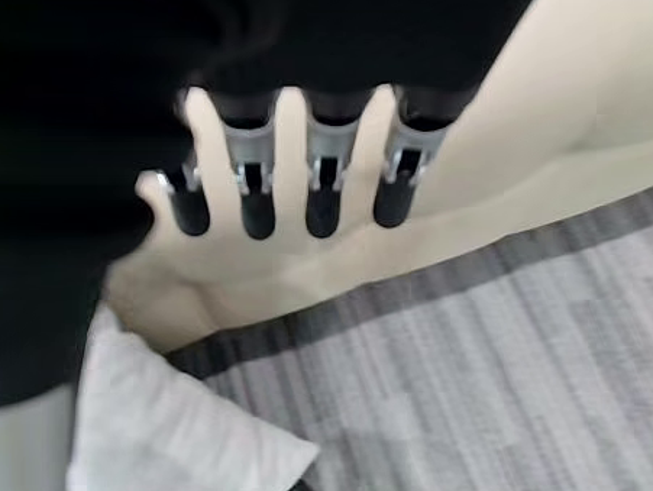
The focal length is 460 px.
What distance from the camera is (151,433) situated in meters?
0.357

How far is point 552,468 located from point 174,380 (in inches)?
18.93

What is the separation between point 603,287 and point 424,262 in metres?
0.267

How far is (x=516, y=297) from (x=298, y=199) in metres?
0.409

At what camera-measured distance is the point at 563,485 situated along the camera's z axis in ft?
1.831

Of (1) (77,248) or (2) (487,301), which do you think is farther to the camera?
(2) (487,301)

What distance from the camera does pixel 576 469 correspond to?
0.566 meters

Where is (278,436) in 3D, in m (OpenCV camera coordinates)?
(-0.057, 0.227, 0.519)

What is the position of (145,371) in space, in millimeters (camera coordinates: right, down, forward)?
(-151, 105, 363)

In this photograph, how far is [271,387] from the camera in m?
0.618

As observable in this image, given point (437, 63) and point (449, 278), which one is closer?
point (437, 63)

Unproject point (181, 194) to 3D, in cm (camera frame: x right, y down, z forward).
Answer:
(-4.7, -1.6, 14.8)

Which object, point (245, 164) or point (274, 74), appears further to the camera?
point (245, 164)

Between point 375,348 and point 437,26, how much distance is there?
1.937 feet

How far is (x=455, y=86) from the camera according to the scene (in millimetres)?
90

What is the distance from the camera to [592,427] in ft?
1.924

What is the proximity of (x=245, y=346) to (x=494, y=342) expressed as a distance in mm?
349

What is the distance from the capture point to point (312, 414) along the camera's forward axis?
60.0 cm

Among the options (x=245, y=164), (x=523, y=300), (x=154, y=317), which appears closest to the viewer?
(x=245, y=164)

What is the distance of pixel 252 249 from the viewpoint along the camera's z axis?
1.437 feet

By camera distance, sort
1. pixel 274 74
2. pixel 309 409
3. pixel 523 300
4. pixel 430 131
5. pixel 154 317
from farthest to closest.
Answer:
1. pixel 523 300
2. pixel 309 409
3. pixel 154 317
4. pixel 430 131
5. pixel 274 74

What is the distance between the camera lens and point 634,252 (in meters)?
0.687

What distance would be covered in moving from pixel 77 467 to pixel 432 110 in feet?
1.171
